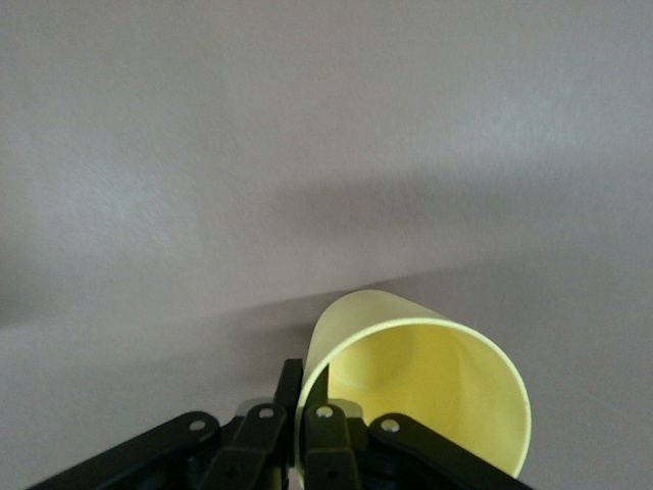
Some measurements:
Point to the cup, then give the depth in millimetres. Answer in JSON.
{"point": [428, 393], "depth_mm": 186}
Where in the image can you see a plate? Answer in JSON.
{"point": null}
